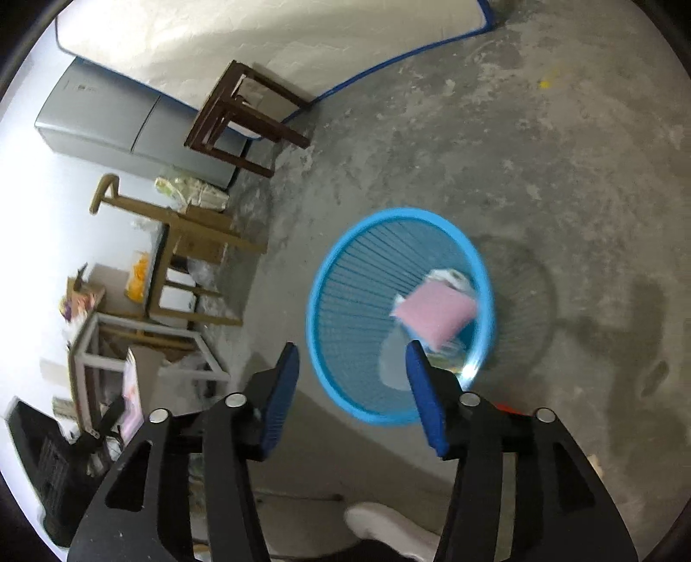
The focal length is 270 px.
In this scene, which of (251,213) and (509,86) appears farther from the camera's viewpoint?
(251,213)

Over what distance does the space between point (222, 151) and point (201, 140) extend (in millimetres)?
120

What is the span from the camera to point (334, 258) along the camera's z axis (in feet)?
1.129

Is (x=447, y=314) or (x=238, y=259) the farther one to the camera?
(x=238, y=259)

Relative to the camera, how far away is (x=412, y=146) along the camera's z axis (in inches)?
22.13

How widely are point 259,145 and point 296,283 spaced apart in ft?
3.010

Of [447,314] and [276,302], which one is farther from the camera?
[276,302]

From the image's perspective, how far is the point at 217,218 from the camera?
1252 millimetres

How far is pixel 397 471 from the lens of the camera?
413 millimetres

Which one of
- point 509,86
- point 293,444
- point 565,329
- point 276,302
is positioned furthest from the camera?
point 276,302

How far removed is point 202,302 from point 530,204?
139.0 cm

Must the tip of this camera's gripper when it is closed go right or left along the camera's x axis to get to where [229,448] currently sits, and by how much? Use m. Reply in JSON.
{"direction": "left", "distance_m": 0.035}

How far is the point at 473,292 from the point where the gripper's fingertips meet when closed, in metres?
0.256

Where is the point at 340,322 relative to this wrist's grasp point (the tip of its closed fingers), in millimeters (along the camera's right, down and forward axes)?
(-18, 18, 244)

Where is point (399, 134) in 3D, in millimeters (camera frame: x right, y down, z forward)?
(119, -380, 593)

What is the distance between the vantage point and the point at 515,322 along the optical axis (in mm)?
359

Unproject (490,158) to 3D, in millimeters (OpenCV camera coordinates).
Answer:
(272, -247, 431)

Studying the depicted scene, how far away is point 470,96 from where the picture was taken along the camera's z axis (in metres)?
0.477

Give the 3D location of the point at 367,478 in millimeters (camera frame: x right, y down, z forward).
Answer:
(31, 407, 446)

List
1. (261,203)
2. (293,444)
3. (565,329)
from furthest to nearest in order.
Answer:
(261,203) → (293,444) → (565,329)

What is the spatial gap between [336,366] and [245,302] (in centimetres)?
65.5

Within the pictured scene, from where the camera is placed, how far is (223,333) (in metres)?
0.971

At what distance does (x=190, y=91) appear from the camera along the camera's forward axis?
879 mm

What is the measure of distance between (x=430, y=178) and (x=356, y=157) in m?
0.256

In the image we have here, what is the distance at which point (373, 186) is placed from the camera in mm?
610

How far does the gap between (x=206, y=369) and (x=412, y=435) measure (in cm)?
96.1

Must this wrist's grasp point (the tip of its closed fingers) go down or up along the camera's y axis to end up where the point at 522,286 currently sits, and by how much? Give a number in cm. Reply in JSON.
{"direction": "up", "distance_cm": 3.1}
